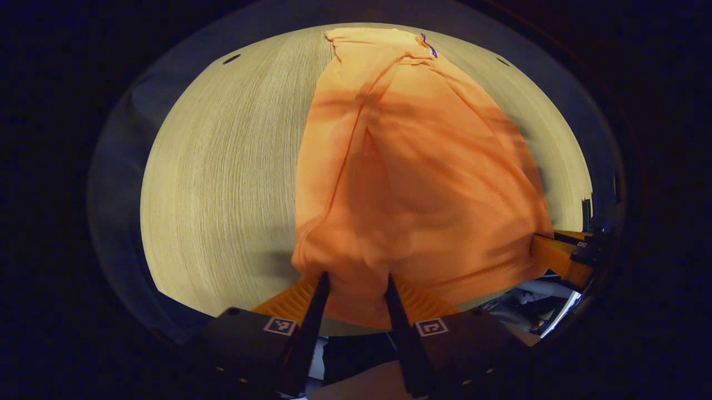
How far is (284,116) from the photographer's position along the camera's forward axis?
0.532ft

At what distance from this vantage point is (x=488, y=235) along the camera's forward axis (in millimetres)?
146

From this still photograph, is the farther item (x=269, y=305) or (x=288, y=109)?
(x=288, y=109)

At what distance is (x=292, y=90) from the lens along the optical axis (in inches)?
6.53

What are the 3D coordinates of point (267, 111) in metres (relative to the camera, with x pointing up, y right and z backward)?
(0.120, -0.102, -0.160)

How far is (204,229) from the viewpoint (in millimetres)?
144

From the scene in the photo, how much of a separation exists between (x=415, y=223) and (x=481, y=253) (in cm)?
8.5

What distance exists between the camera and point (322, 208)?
0.485 feet

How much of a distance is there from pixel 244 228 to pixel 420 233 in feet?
0.545

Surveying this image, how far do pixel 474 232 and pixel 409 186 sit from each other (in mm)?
86

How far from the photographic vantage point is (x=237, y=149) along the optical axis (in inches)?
5.99

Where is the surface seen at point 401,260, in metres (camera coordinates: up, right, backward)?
(-0.055, 0.039, -0.141)

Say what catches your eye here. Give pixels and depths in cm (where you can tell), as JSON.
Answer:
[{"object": "wooden table", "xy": [222, 183], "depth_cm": 14.9}, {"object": "shirt", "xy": [400, 166]}]

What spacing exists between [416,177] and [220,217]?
0.202 m

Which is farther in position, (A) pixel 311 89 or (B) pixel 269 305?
(A) pixel 311 89

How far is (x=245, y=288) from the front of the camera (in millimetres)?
141

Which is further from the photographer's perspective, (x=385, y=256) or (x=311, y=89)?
(x=311, y=89)

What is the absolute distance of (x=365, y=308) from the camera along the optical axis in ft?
0.432
